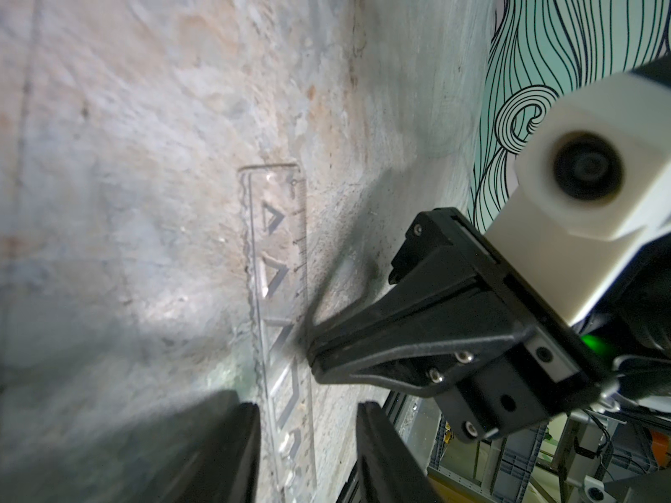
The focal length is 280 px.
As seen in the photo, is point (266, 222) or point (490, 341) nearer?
point (266, 222)

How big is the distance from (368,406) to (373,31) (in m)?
0.150

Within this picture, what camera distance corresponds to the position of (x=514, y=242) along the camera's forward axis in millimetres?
140

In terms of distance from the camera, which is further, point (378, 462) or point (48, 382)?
point (378, 462)

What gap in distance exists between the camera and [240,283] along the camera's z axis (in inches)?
3.31

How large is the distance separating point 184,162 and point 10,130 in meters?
0.029

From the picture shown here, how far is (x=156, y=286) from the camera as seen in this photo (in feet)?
0.200

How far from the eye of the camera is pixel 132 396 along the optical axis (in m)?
0.059

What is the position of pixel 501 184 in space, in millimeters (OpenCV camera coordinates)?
(344, -131, 635)

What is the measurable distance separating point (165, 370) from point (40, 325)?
28 mm

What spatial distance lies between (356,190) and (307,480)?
144 mm

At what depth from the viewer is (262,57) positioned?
7.9 centimetres

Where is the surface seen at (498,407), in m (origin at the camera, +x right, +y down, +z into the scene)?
(0.076, 0.069, 0.141)

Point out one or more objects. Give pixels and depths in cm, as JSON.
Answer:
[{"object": "ruler", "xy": [280, 278], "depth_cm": 10.1}]

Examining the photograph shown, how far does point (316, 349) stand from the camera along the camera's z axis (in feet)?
0.408

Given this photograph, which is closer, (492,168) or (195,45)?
(195,45)

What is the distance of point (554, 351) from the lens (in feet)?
0.407

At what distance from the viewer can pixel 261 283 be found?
0.092 meters
